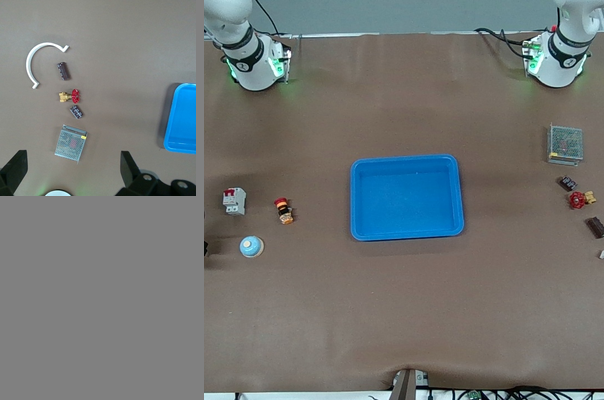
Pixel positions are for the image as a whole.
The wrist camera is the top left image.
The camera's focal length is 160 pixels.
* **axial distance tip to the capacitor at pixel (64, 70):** 41 centimetres
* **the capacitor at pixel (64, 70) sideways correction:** left by 6 centimetres
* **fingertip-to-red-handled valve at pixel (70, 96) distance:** 43 centimetres
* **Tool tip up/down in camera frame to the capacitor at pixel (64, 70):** up
